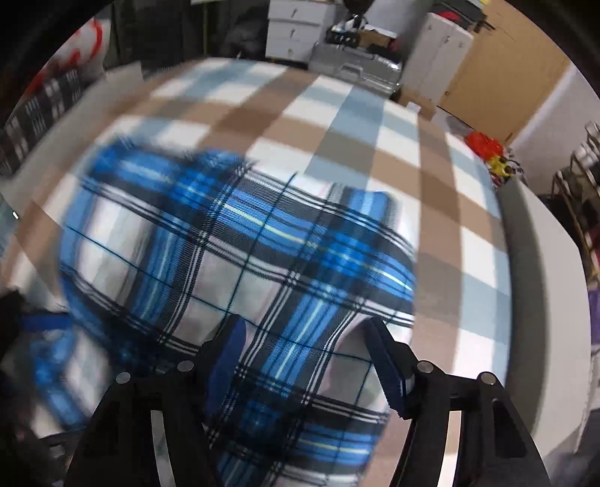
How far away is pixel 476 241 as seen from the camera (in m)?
0.200

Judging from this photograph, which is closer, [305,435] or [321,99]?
[305,435]

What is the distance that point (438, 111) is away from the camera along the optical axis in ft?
4.130

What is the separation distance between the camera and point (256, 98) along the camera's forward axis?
22.4cm

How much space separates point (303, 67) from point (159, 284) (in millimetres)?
1544

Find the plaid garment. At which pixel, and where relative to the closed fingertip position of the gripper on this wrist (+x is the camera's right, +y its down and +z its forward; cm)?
(233, 254), offset (-4.0, -3.9, -1.4)

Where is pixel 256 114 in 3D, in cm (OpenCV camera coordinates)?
(-5.6, -15.8, 21.0)

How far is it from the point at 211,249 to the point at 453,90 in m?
1.994

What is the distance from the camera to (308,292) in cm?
11.6

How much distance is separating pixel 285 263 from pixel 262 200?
3.9 centimetres

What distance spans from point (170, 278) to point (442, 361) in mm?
197

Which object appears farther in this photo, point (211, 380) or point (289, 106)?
point (289, 106)

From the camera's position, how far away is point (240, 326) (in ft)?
0.328

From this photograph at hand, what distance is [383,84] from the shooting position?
851mm

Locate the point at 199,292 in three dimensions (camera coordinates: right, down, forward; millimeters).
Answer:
(-57, 17, 111)

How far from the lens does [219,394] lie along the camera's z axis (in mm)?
68

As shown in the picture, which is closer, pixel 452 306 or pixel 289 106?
pixel 452 306

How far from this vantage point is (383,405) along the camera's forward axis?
102 mm
